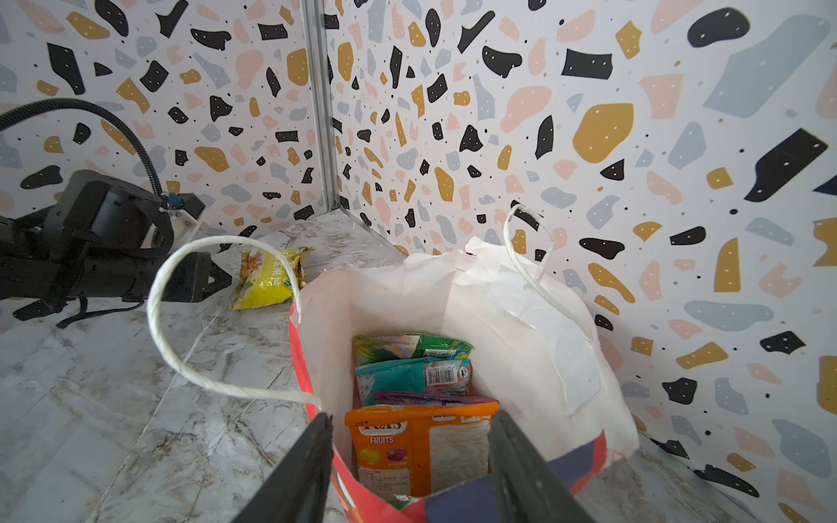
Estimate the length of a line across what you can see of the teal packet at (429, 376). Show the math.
Actual span ≈ 12.8 cm
Edges: (358, 385), (470, 372)
Span in the image = sqrt((470 - 358)^2 + (385 - 372)^2) = 113 px
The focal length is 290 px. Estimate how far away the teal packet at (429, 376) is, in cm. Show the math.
Distance from the camera = focal length * actual span / span in the image = 290 * 12.8 / 113 = 32.8 cm
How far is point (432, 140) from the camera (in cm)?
52.4
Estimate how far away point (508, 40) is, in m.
0.377
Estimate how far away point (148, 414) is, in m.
0.381
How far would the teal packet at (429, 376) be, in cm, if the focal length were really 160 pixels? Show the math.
Distance from the camera = focal length * actual span / span in the image = 160 * 12.8 / 113 = 18.1 cm
